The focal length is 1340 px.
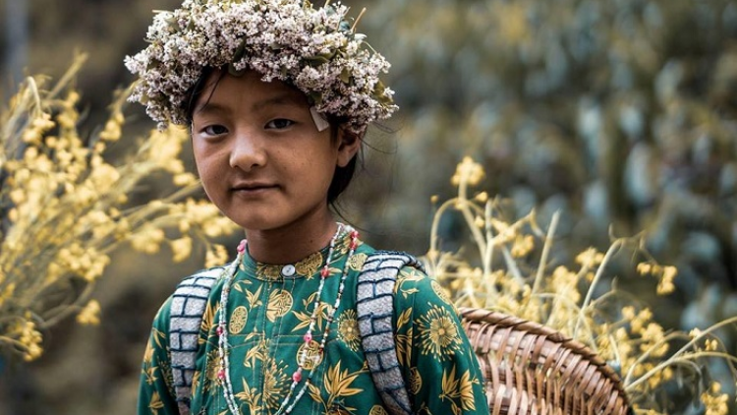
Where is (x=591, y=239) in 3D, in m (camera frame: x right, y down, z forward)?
(0.80, 0.12, 4.85)

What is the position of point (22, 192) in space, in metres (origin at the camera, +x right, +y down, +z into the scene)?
(-0.84, -0.04, 3.27)

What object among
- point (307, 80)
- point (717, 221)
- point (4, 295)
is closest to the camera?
point (307, 80)

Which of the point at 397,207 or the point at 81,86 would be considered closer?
the point at 397,207

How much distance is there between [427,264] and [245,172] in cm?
118

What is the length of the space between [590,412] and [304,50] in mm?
955

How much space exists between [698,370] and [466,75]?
2996 millimetres

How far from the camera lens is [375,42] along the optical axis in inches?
242

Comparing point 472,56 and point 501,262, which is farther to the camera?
point 472,56

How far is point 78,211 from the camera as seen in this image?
3.36 meters

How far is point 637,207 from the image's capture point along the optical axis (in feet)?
16.0

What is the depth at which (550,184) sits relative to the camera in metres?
5.19

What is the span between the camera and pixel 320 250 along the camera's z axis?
92.7 inches

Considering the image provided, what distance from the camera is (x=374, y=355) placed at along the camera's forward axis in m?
2.22

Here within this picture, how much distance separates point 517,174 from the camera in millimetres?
5227

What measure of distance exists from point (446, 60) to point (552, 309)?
272cm

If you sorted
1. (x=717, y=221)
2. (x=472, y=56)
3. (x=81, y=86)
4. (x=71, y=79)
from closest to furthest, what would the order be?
(x=71, y=79), (x=717, y=221), (x=472, y=56), (x=81, y=86)

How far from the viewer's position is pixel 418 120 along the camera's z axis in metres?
5.81

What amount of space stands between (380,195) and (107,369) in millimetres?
6963

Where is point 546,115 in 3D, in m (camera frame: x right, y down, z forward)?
(0.71, -0.37, 5.38)

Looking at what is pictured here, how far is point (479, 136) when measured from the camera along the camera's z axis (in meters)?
5.43

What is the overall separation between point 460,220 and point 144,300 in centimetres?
493

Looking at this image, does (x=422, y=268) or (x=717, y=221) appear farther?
(x=717, y=221)
